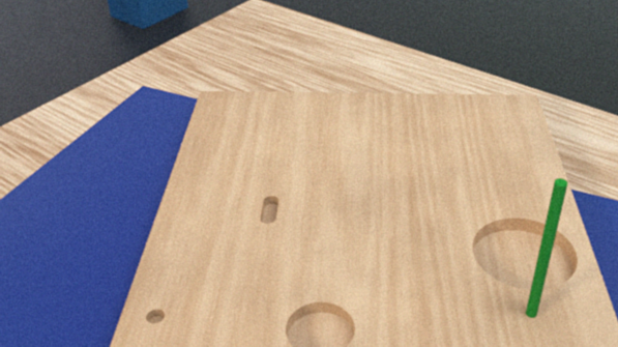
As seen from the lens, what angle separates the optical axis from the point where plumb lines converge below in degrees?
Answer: Roughly 52 degrees.
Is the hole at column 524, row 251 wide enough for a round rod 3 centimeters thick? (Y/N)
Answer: Y.
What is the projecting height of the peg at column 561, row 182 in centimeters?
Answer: Roughly 7 centimeters.
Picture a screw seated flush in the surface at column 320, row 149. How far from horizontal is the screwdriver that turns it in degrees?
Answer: Roughly 90 degrees.
